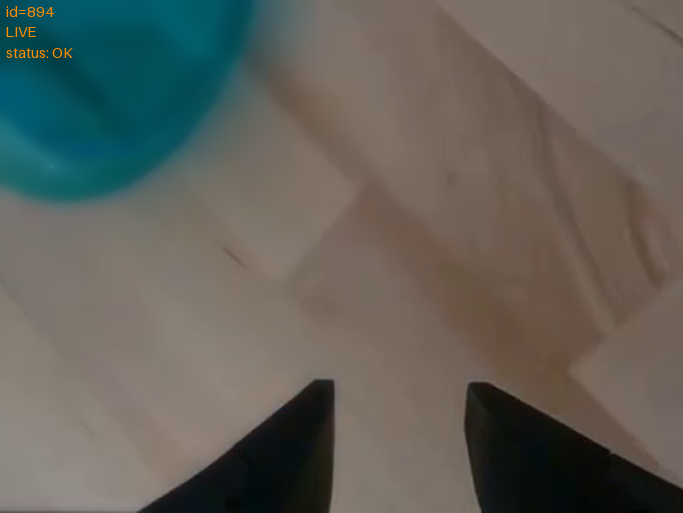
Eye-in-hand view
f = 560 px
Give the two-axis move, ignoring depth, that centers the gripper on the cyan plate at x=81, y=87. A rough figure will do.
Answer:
left 11 cm / up 6 cm
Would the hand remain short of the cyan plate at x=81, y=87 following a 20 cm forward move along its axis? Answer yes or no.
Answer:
no
